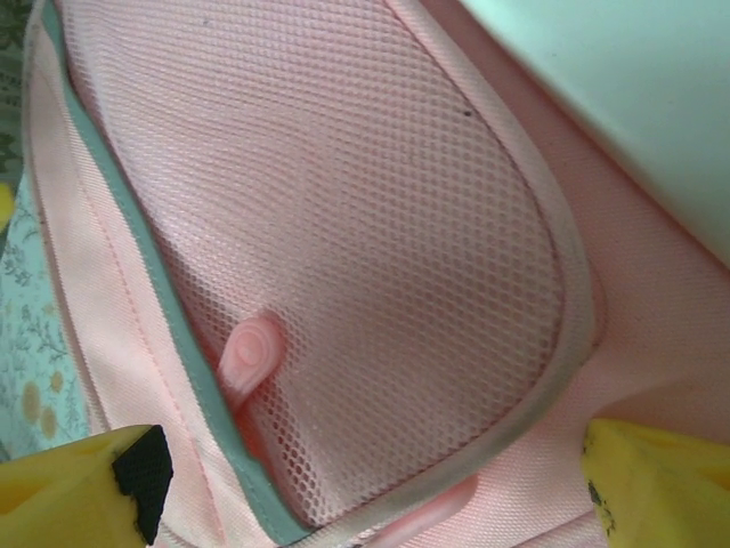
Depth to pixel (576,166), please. 10 centimeters.
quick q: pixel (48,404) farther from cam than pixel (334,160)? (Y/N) Y.
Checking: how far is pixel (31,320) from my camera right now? 43 centimeters.
